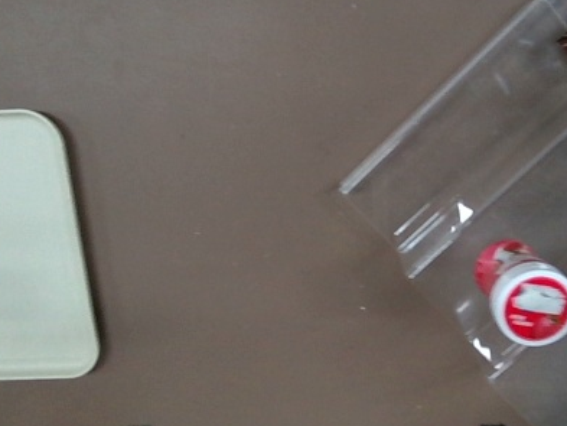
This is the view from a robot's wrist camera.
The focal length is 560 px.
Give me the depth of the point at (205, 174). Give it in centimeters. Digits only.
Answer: 53.5
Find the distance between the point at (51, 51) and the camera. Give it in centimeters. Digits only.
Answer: 53.1
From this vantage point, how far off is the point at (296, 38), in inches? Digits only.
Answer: 19.6
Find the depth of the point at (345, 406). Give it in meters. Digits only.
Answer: 0.567
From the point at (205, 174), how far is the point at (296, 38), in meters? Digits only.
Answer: 0.149
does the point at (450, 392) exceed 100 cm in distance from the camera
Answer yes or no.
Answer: no
